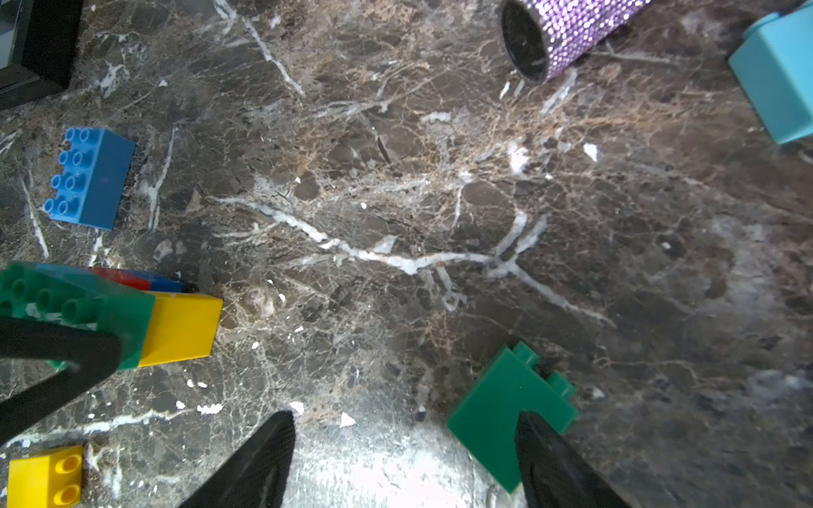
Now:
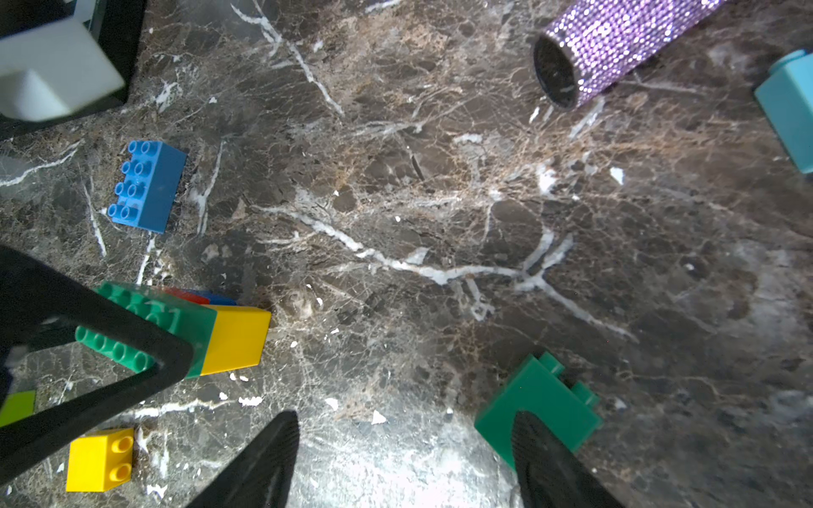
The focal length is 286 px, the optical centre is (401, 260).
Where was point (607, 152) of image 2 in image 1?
[581, 128]
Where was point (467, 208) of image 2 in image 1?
[437, 191]
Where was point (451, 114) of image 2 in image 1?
[418, 92]
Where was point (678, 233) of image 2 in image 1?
[654, 210]
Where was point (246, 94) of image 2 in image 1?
[199, 75]
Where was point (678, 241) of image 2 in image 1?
[654, 219]
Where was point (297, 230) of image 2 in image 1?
[256, 221]
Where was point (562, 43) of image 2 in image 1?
[529, 5]
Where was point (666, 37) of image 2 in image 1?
[638, 1]
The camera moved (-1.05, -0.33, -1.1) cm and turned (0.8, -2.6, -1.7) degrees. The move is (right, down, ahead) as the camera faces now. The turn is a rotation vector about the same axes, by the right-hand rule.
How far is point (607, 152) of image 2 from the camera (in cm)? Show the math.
Same point in image 1: (581, 128)
Lens distortion: small
Without the rotation = (581, 128) rotated by (-0.8, 2.6, 1.7) degrees = (602, 135)
Disparity in y = 135 − 152 = -17 px
Pixels from centre = 135 − 260 = -125 px
Depth = (focal length × move down − pixels from centre × move ahead) / disparity = (286 × (-0.33) − (-125) × (-1.1)) / (-17) = (-94.38 − 137.5) / (-17) = -231.88 / (-17) = 13.6 cm
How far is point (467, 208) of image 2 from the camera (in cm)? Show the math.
Same point in image 1: (437, 191)
Lens distortion: small
Without the rotation = (437, 191) rotated by (-0.8, 2.6, 1.7) degrees = (452, 196)
Disparity in x = 452 − 467 = -15 px
Pixels from centre = 452 − 401 = 51 px
Depth = (focal length × move right − pixels from centre × move ahead) / disparity = (286 × (-1.05) − 51 × (-1.1)) / (-15) = (-300.3 − (-56.1)) / (-15) = -244.2 / (-15) = 16.3 cm
